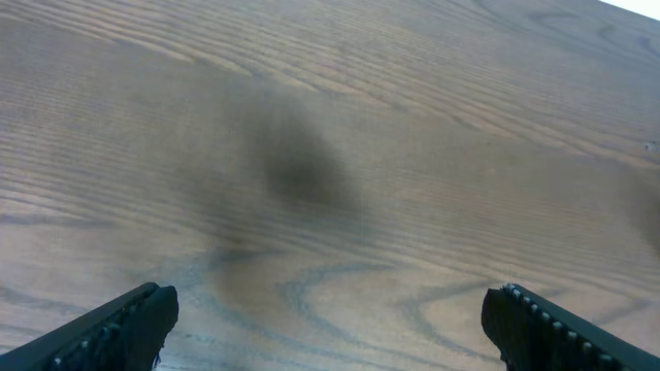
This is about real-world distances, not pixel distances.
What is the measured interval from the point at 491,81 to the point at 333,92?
22.7cm

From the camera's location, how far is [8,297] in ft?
0.789

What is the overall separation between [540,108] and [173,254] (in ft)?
1.576

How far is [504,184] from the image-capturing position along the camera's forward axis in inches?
15.28

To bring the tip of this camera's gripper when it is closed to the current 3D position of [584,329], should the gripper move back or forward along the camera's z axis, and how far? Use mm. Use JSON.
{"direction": "back", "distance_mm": 28}

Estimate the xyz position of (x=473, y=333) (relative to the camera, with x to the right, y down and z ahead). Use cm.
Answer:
(13.3, 13.9, 31.4)

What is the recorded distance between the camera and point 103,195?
0.281m

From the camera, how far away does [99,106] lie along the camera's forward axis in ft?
1.009

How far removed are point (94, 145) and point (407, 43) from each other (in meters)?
0.372

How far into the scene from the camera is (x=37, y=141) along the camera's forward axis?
283 mm

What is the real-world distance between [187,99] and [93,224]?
14.1cm

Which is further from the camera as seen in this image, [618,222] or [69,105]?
[618,222]

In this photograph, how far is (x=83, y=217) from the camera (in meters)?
0.270

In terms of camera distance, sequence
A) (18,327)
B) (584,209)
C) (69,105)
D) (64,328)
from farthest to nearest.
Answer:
(584,209), (69,105), (18,327), (64,328)

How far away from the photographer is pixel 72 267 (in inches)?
10.09

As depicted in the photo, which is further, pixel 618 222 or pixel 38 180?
pixel 618 222

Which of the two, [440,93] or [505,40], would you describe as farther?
[505,40]

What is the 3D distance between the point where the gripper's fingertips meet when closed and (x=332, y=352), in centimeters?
21.2

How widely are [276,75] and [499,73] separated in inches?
12.09

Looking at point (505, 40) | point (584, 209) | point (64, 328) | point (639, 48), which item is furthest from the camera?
point (639, 48)

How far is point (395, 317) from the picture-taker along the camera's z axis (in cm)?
30.2

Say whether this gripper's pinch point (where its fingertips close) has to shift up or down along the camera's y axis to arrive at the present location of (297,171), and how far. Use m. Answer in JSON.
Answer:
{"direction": "up", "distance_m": 0.048}

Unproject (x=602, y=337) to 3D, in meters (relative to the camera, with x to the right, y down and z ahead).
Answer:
(0.052, 0.029, 0.064)

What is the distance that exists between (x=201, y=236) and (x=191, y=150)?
0.272 ft

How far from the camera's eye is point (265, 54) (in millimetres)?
375

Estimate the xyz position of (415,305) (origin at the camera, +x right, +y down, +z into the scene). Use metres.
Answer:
(0.076, 0.111, 0.310)

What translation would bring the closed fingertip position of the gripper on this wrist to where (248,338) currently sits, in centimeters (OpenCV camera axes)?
(-6.7, 8.9, 17.2)
